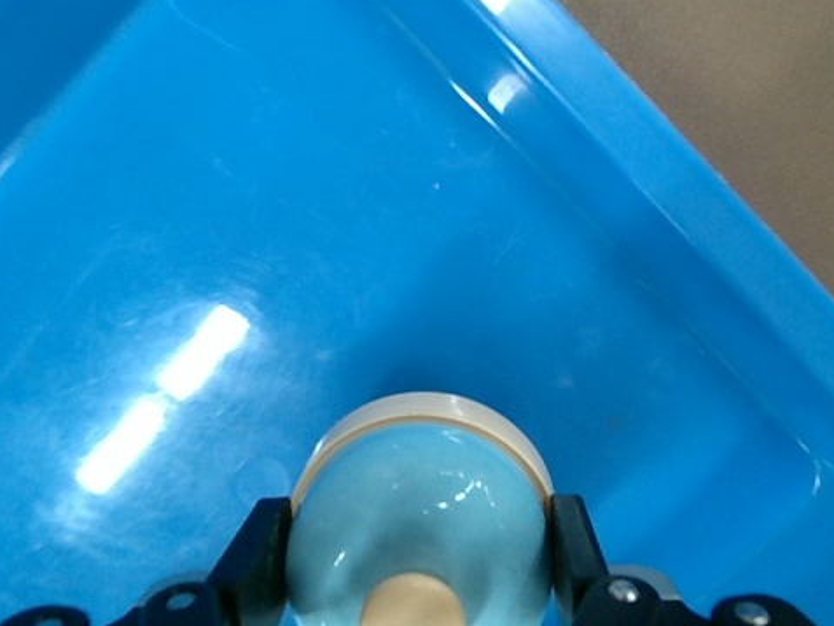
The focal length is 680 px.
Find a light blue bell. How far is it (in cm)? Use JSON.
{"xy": [420, 548], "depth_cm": 13.0}
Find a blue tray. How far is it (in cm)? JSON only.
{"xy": [740, 259], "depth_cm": 14.8}
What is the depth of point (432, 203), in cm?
17.4
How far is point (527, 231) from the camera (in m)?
0.17
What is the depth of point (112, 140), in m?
0.17
